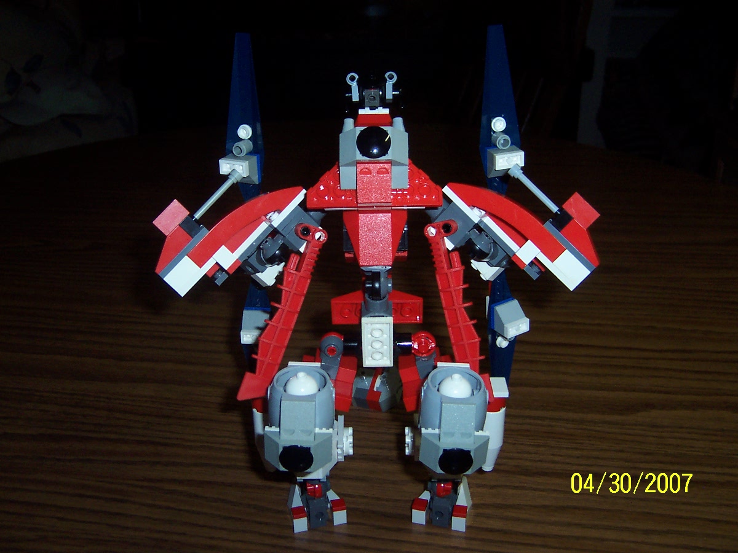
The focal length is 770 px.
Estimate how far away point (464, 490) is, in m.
0.486
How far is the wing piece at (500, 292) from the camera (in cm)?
45.5
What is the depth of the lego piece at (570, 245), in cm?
37.8
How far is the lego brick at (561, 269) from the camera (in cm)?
37.8
